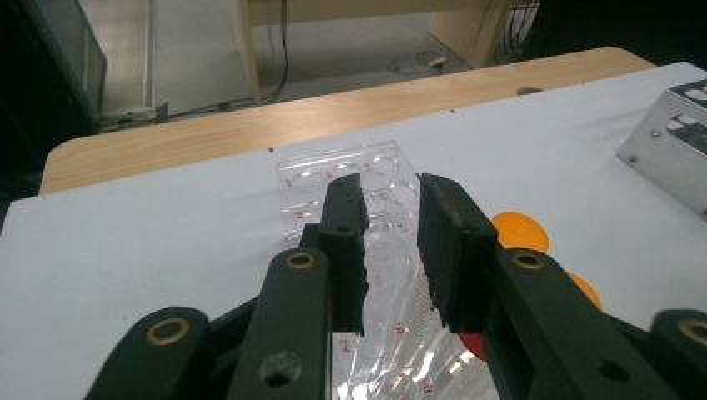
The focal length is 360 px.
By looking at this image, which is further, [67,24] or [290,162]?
[67,24]

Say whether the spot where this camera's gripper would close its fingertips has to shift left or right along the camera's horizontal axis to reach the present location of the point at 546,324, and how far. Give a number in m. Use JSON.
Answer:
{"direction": "right", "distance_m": 0.020}

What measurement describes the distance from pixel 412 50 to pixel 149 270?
207.3 centimetres

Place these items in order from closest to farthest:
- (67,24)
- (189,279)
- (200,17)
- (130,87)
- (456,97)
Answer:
(189,279), (456,97), (67,24), (130,87), (200,17)

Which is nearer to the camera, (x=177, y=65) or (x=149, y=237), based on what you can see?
(x=149, y=237)

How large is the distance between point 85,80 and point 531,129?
4.998 ft

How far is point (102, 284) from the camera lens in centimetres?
23.4

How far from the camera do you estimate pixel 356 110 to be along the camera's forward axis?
422mm

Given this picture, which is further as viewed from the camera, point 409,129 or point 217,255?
point 409,129

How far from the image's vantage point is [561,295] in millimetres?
62

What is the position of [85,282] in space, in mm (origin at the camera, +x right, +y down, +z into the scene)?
(-175, 54, 234)

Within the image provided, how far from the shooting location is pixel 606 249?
0.276 metres

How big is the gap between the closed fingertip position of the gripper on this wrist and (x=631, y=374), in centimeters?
7.3

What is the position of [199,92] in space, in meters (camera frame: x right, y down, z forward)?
(-0.700, -0.489, 1.640)

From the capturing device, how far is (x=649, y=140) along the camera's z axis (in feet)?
1.066

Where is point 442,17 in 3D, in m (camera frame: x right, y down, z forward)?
(0.521, -1.063, 2.098)

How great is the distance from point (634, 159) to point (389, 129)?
23.4 centimetres

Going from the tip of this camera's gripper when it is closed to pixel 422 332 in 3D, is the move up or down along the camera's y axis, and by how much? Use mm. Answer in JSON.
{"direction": "down", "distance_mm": 52}

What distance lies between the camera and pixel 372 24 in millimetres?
2292

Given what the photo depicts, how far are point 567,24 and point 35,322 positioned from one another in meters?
1.552

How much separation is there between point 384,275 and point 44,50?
1.295m

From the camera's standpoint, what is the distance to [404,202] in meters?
0.203

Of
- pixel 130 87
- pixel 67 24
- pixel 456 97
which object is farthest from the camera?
pixel 130 87

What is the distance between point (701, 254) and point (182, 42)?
7.447 ft

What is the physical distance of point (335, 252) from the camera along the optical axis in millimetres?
78

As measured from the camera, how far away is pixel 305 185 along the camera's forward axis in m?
0.207

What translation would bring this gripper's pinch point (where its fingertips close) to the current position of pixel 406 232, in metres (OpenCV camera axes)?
(0.018, 0.015, 0.077)
